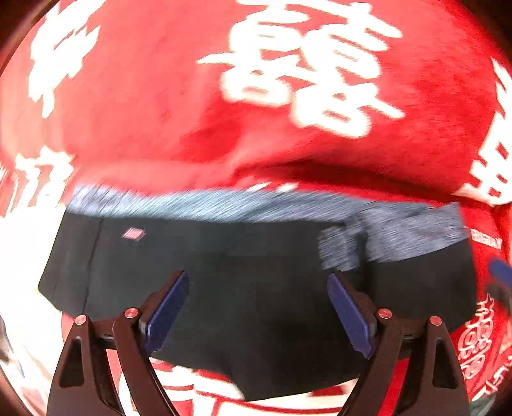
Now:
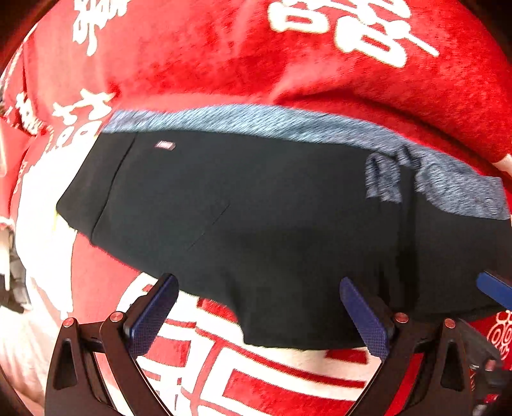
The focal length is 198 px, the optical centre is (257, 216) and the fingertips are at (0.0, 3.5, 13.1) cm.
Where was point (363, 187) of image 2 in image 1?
[319, 260]
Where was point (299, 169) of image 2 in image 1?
[261, 248]
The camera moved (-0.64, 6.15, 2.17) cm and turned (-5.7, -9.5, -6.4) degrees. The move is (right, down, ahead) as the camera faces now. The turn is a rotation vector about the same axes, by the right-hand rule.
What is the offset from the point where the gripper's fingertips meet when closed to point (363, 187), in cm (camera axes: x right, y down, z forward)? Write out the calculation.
Same point in image 1: (319, 260)
Lens distortion: too large to triangulate
Estimated depth ≈ 15.9 cm
Right of the camera ≈ 9.6 cm
Down from the camera ≈ -2.7 cm
From the fingertips = (right, down, depth) - fingertips = (9.6, -2.7, 15.9) - (0.0, 3.5, 13.1) = (9.6, -6.2, 2.8) cm
Would closing now pinch that exact spot? no
